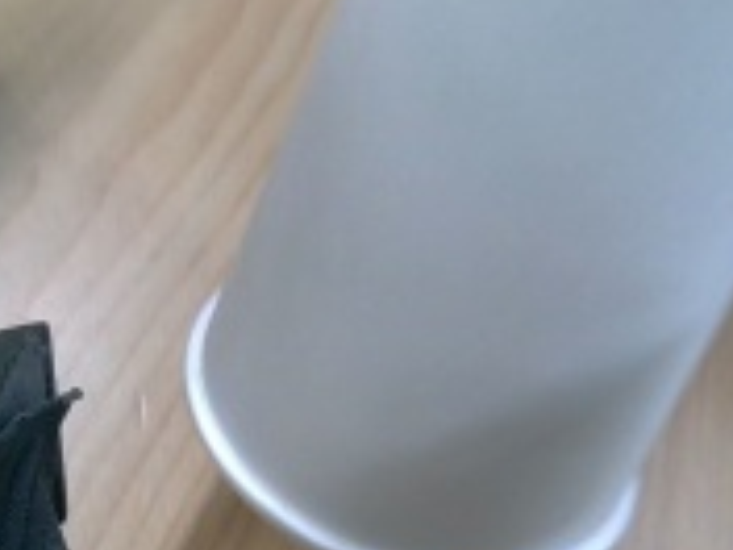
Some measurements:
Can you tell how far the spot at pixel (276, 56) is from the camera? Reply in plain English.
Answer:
26.9 centimeters.
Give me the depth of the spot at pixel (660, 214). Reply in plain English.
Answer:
Close to 9.7 centimeters.
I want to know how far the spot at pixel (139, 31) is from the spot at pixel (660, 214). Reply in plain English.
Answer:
They're about 19.3 centimeters apart.
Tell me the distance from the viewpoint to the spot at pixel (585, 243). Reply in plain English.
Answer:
Close to 9.8 centimeters.
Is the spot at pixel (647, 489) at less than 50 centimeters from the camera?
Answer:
Yep
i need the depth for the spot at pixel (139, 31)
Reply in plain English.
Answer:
Somewhere near 25.5 centimeters.
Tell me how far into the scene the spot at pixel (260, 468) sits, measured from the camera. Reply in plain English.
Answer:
12.3 centimeters.
